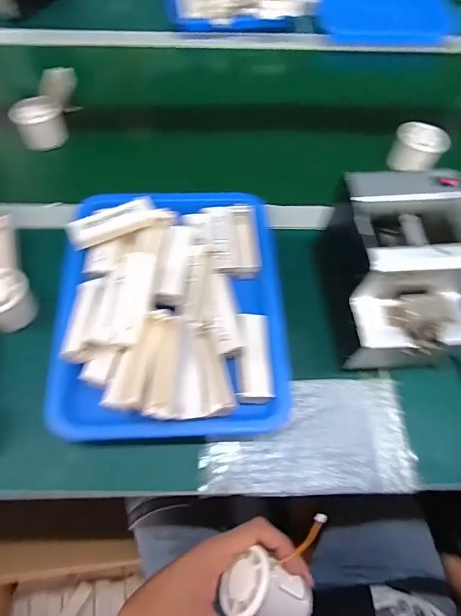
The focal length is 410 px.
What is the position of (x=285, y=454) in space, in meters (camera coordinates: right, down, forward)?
(0.057, 0.161, 0.451)

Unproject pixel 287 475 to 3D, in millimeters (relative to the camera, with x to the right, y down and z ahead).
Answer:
(59, 179, 440)

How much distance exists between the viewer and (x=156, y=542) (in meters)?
0.614

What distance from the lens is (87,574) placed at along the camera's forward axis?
841 millimetres

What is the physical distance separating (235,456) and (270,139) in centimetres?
78.1

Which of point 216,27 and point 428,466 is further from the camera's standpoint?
point 216,27

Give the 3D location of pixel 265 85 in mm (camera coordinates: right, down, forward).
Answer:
(74, -495, 917)

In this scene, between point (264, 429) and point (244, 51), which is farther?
point (244, 51)

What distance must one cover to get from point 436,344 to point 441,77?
2.504 feet

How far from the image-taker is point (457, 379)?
51.1 centimetres

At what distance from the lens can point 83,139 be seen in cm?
97.9

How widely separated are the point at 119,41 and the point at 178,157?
0.928 ft

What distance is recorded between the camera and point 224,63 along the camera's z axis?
0.903 meters

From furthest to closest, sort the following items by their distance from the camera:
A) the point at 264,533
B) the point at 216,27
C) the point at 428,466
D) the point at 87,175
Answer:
1. the point at 87,175
2. the point at 216,27
3. the point at 428,466
4. the point at 264,533

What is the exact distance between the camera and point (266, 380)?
0.464 metres

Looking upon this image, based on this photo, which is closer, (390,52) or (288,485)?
(288,485)

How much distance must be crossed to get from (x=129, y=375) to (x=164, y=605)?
20.7 cm

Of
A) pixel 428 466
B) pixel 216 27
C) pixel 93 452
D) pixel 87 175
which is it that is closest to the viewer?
pixel 428 466

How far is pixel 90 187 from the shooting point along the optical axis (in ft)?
3.416

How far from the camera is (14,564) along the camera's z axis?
2.407 ft

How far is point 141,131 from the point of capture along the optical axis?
994 mm

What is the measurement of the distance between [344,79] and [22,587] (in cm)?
128.8

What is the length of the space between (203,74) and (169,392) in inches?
31.52
